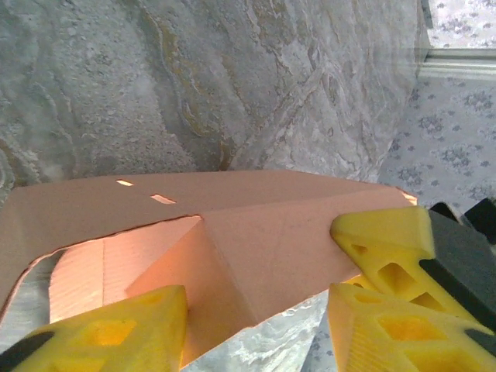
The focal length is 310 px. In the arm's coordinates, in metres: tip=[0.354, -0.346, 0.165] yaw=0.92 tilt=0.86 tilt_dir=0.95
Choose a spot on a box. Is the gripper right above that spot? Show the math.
Box: pixel (256, 240)
Going straight down, the gripper lands at: (256, 300)
Error right in the image ≈ 0.012 m
Error up in the image ≈ 0.011 m
Image right, in the arm's axes = (cos(yaw), sin(yaw)) = (cos(0.92), sin(0.92)) = (0.606, 0.796)
Image up, in the arm's axes = (-sin(yaw), cos(yaw)) = (-0.796, 0.606)
Move = error right · image right + error up · image up = 0.012 · (0.606, 0.796) + 0.011 · (-0.796, 0.606) = (-0.001, 0.016) m
Goal = tip + move = (0.354, -0.346) + (-0.001, 0.016) = (0.353, -0.330) m
Distance to move = √((-0.001)² + 0.016²) = 0.016 m
Lined up (within 0.02 m)? 0.016 < 0.02, so yes
